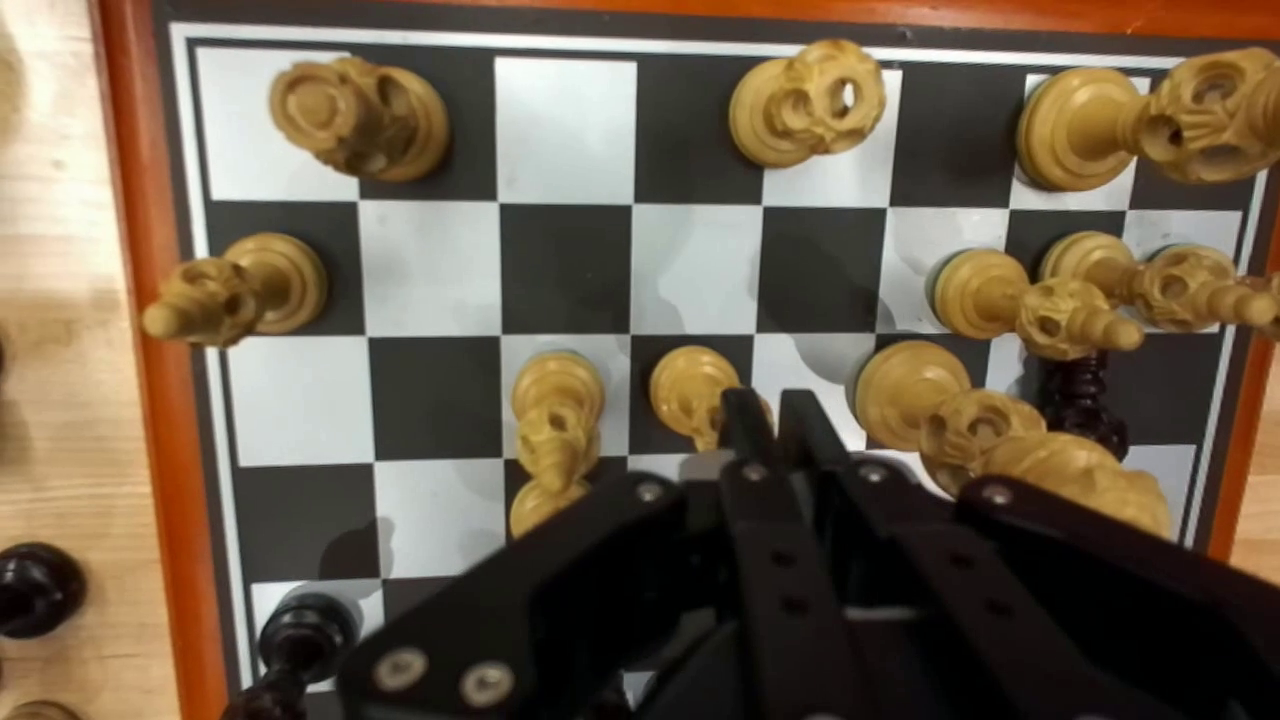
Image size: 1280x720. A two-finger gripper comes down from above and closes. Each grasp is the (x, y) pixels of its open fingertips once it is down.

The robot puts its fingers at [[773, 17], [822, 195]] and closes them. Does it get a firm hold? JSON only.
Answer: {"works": true}

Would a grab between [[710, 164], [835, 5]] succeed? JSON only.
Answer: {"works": true}

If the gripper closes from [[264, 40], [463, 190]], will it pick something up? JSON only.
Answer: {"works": true}

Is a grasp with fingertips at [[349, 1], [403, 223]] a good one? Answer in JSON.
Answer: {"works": true}

